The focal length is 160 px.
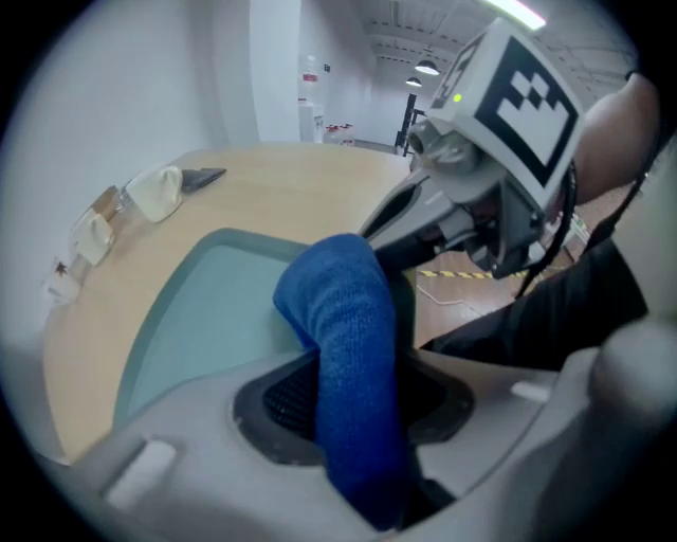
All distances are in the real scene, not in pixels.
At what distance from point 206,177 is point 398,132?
13.888ft

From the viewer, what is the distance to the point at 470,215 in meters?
0.07

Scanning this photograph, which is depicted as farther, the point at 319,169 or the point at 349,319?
the point at 319,169

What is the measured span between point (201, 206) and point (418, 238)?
0.33 meters

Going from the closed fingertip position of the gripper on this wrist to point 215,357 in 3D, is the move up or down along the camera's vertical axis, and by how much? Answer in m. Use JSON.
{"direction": "down", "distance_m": 0.020}

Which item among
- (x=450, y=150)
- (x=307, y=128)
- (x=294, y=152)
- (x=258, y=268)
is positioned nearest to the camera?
(x=450, y=150)

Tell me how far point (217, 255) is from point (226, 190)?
177 mm

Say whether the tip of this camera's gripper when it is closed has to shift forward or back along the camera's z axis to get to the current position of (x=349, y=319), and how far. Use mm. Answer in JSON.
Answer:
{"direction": "back", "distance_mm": 36}

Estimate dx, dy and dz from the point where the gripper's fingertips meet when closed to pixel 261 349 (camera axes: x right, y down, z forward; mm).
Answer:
(-73, 11, 1)

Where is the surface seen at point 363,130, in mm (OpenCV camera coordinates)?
(452, -3204, 2992)

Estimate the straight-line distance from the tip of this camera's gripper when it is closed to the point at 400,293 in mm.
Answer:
59

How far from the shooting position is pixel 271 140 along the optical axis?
775 mm

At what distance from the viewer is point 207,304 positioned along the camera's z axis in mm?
125

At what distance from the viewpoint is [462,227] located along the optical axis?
7.8 cm

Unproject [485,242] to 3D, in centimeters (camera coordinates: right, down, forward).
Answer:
(10.5, -1.9, 9.5)

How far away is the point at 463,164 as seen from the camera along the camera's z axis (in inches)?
2.43

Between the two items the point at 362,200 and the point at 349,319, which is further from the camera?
the point at 362,200

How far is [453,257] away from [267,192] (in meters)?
1.44

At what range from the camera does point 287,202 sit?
223 millimetres

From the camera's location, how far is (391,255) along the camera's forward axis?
0.11 m

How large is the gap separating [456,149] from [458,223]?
0.04 meters

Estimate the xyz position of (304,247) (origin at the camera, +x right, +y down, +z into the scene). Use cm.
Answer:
(-3.9, -2.2, 15.4)

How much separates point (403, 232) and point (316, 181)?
9.24 inches

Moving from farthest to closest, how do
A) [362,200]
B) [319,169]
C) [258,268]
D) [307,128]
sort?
[307,128]
[319,169]
[362,200]
[258,268]

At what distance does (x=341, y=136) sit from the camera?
1.97 m

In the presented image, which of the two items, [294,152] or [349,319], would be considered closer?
[349,319]

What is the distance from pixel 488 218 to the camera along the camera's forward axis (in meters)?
0.07
